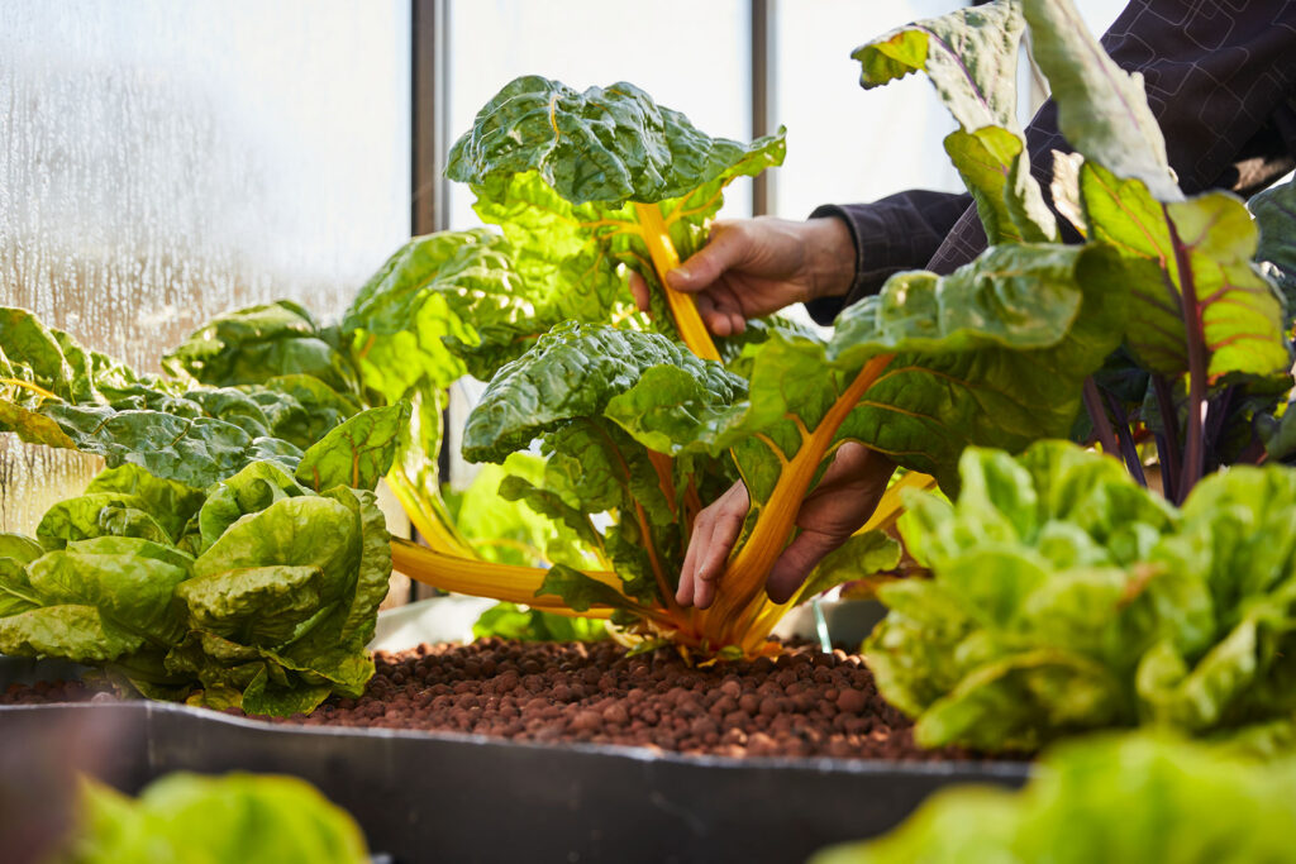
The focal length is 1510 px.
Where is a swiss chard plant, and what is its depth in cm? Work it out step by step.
Location: (725, 397)
Endpoints: (498, 367), (1078, 402)
Size in the image = √((1078 - 498)² + (402 - 367)²) = 581 px
True size ≈ 43.7 cm
Distance = focal length · true size / size in the image = 1510 · 43.7 / 581 = 113.6 cm
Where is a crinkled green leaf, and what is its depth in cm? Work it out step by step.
Location: (933, 381)
Endpoints: (642, 439), (1120, 315)
Size in the image = √((1120 - 642)² + (439 - 315)²) = 494 px
True size ≈ 31.1 cm
Distance = focal length · true size / size in the image = 1510 · 31.1 / 494 = 95.1 cm
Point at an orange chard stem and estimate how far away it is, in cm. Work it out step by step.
Location: (781, 511)
Endpoints: (714, 631), (885, 354)
Size in the image = √((885 - 714)² + (631 - 354)²) = 326 px
True size ≈ 24.2 cm
Distance = focal length · true size / size in the image = 1510 · 24.2 / 326 = 112.1 cm
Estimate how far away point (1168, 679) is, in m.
0.747
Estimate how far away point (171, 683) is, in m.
1.140
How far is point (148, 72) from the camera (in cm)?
150.7
